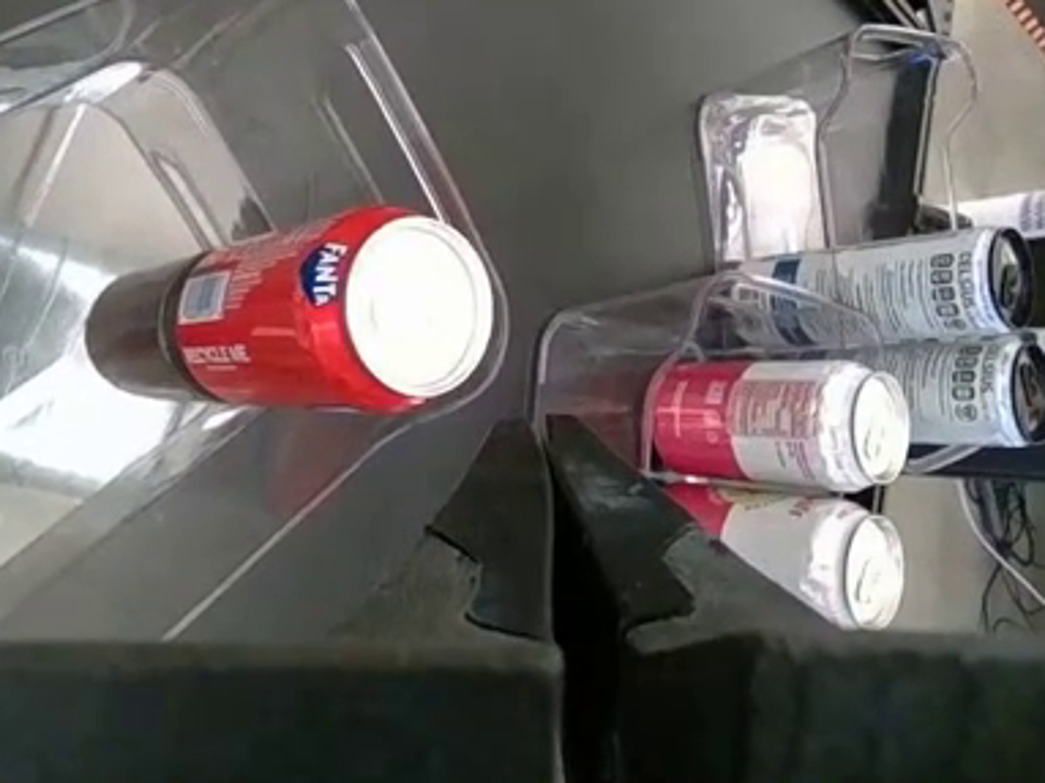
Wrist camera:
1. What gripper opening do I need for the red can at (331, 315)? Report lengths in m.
Somewhere near 0.057 m.
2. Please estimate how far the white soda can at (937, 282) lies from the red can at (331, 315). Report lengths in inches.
13.9 in
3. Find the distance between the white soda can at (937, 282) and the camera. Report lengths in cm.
The depth is 45.7 cm.
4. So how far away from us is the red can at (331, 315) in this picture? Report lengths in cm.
It's roughly 25.5 cm from the lens.
